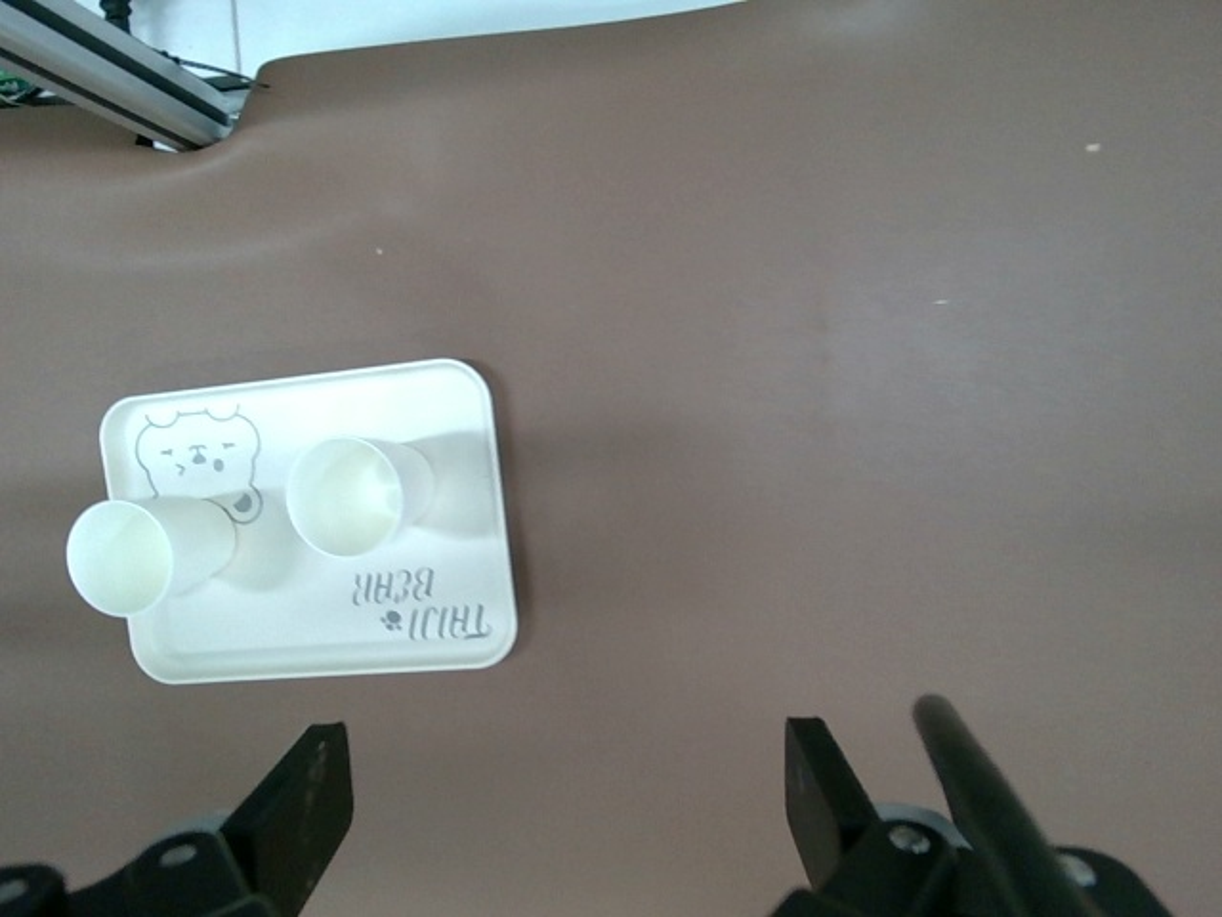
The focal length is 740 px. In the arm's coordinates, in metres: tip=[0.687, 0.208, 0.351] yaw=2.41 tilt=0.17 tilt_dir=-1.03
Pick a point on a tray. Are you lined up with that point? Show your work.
Tray: pixel (422, 602)
Where the gripper would land: (678, 514)
Gap right in the picture: about -0.185 m
Gap up in the picture: about -0.064 m
Picture right, in the arm's axes = (cos(yaw), sin(yaw)) = (cos(2.41), sin(2.41)) = (-0.744, 0.668)
Picture up, in the arm's axes = (-sin(yaw), cos(yaw)) = (-0.668, -0.744)
Move = gap right * picture right + gap up * picture up = -0.185 * (-0.744, 0.668) + (-0.064) * (-0.668, -0.744) = (0.180, -0.076) m
Goal = tip + move = (0.687, 0.208) + (0.180, -0.076) = (0.867, 0.132) m
Distance to move = sqrt(0.180^2 + (-0.076)^2) = 0.195 m
Lined up (within 0.02 m)? 0.195 >= 0.02, so no
